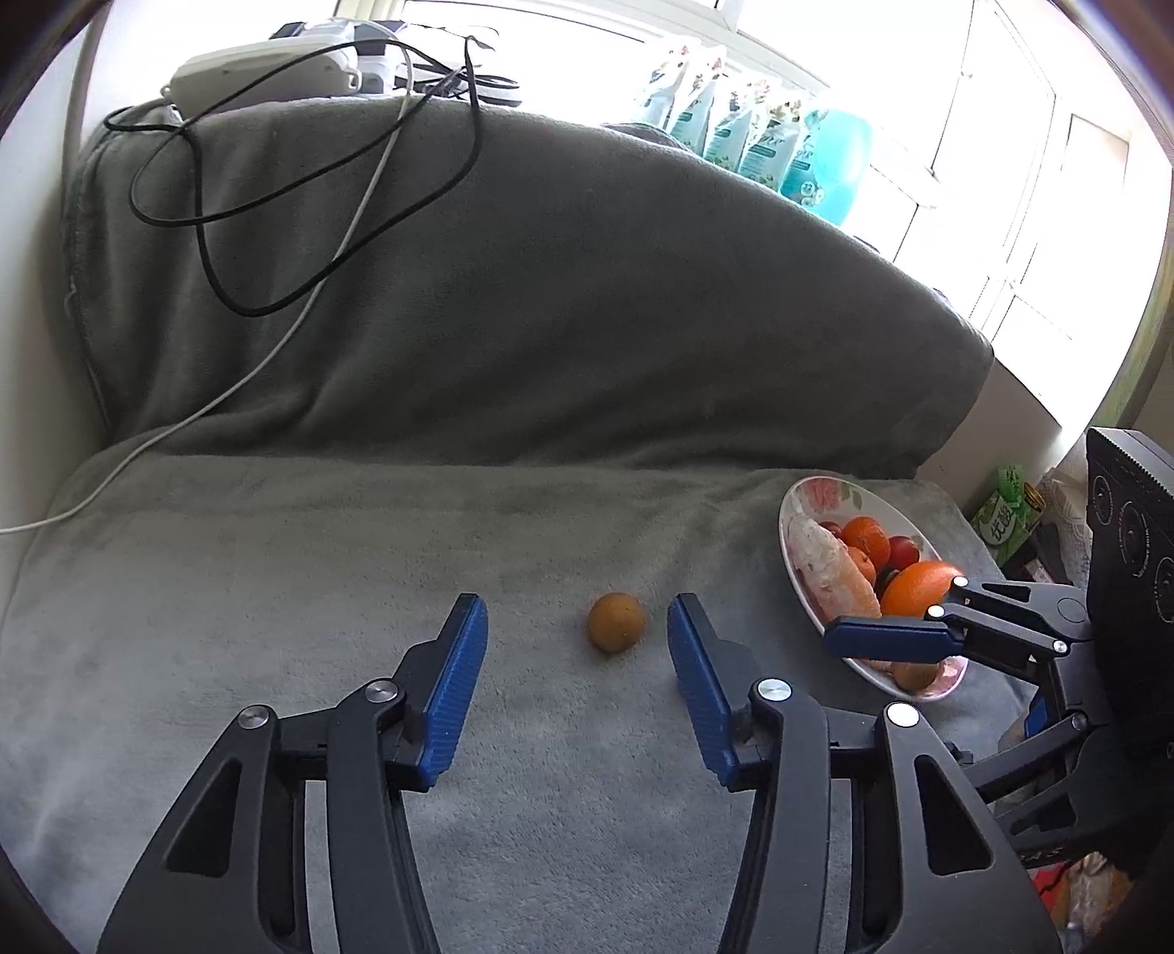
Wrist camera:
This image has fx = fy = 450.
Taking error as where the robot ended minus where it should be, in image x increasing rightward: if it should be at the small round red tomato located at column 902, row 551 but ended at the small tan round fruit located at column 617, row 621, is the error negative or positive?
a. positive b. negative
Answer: b
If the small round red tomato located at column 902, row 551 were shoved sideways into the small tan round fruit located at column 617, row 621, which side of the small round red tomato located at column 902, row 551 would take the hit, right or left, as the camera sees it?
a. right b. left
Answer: b
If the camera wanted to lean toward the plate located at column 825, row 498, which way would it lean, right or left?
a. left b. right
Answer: b
